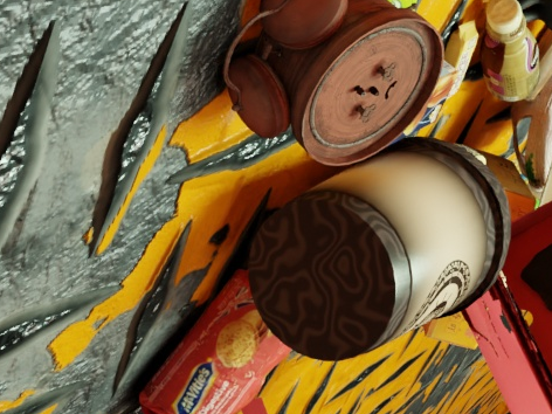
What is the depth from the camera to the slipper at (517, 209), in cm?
143.9
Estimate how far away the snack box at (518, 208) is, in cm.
125.5
